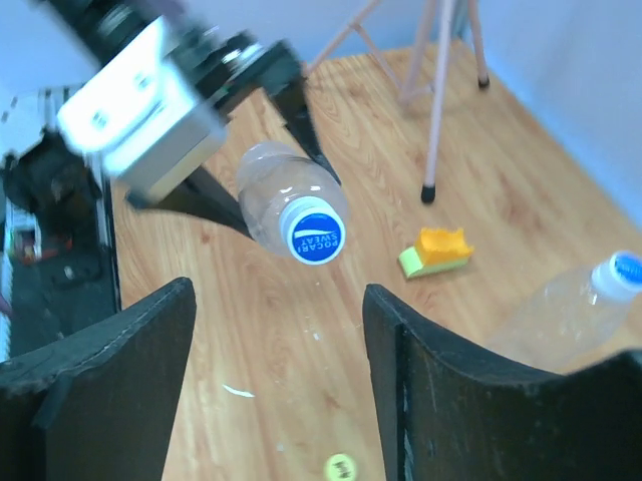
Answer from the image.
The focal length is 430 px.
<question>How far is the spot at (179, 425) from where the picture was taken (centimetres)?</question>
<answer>~43.4cm.</answer>
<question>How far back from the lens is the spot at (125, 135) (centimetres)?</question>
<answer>~14.1cm.</answer>
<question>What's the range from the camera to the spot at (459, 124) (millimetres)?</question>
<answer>~737mm.</answer>
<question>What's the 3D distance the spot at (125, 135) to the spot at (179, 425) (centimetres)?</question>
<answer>~37.8cm.</answer>
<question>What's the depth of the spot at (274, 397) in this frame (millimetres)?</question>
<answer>~458mm.</answer>
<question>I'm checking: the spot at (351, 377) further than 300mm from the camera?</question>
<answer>Yes.</answer>
